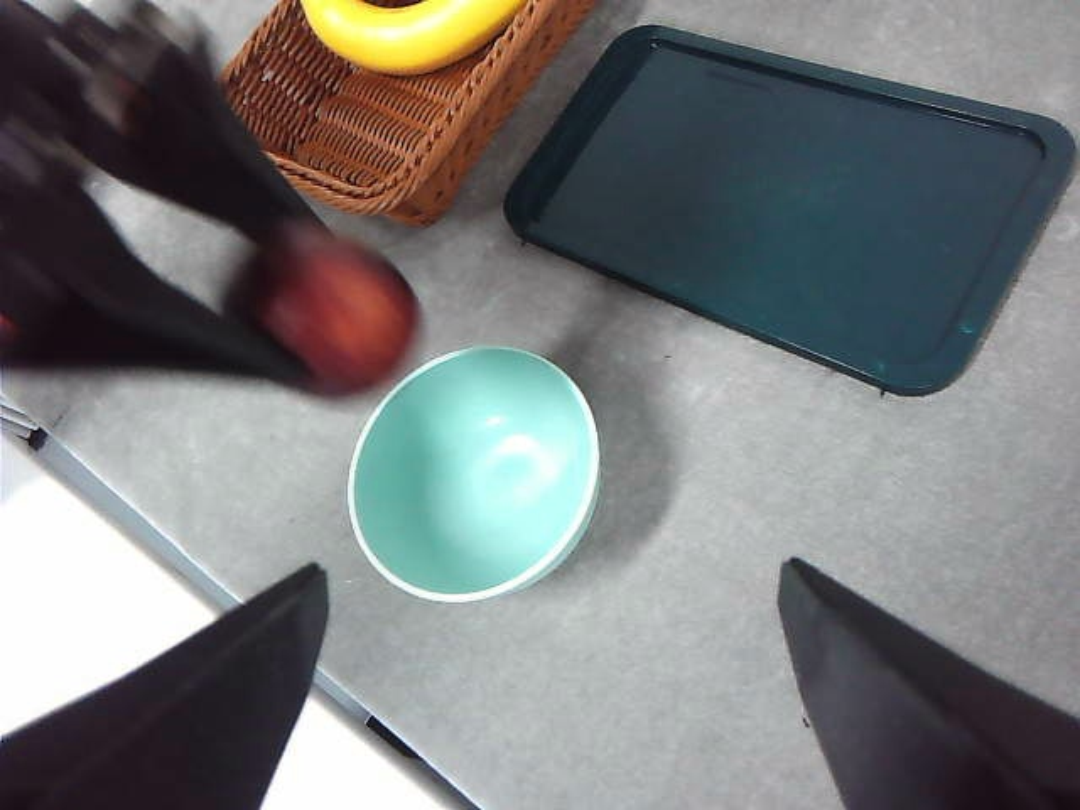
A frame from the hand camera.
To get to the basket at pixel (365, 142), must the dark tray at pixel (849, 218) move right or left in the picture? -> left
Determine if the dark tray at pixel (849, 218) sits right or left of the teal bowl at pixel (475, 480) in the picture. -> right
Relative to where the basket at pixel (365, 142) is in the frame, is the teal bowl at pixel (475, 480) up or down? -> down
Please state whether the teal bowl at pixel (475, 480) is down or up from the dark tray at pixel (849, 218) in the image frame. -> down
